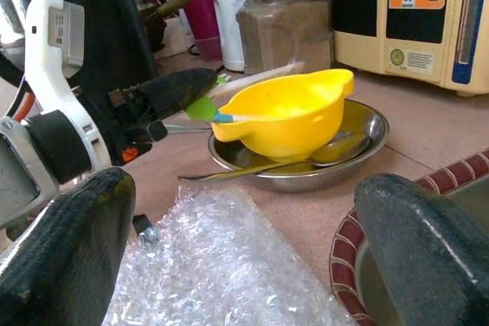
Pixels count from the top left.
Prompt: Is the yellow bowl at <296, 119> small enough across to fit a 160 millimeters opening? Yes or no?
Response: yes

